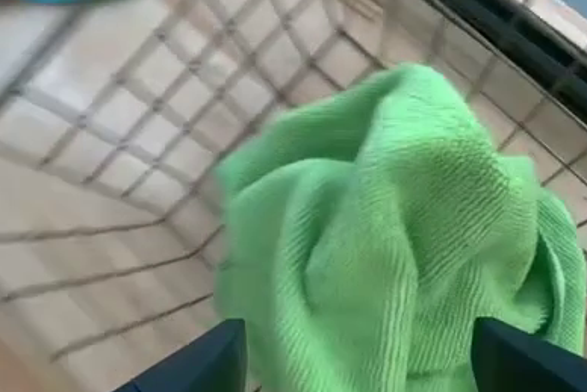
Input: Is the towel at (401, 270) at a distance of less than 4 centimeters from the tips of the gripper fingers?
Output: No
